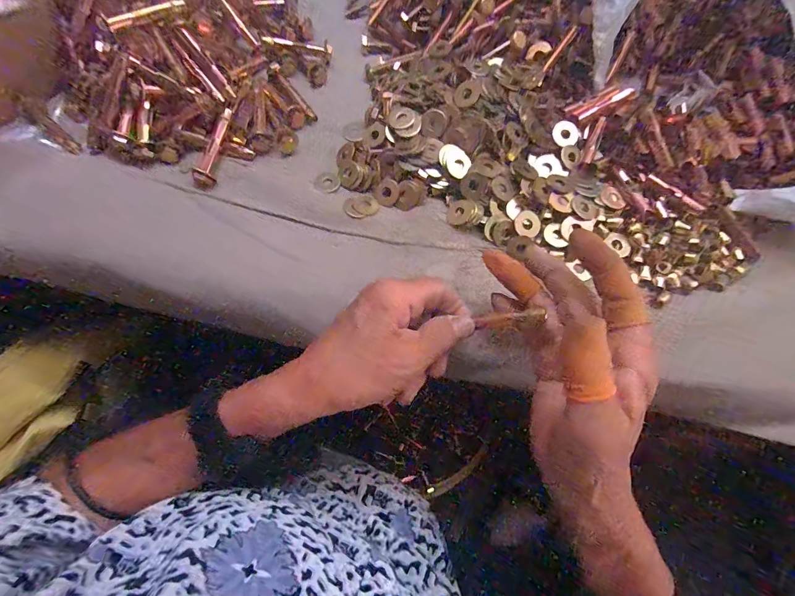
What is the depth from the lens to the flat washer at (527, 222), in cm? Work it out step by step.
Edge pixels: (528, 210), (528, 237)
True span parallel to the image plane: about 2.1 cm
Span in pixels = 237 - 210 = 27 px
Focal length: about 380 px
Depth = focal length * true span / span in pixels = 380 * 2.1 / 27 = 29.6 cm
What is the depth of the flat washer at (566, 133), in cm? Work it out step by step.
Edge pixels: (551, 133), (580, 133)
True span parallel to the image plane: about 2.3 cm
Span in pixels = 580 - 551 = 29 px
Depth = focal length * true span / span in pixels = 380 * 2.3 / 29 = 30.1 cm
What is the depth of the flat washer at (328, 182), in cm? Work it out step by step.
Edge pixels: (313, 182), (340, 182)
True span parallel to the image plane: about 2.2 cm
Span in pixels = 340 - 313 = 27 px
Depth = focal length * true span / span in pixels = 380 * 2.2 / 27 = 31.0 cm
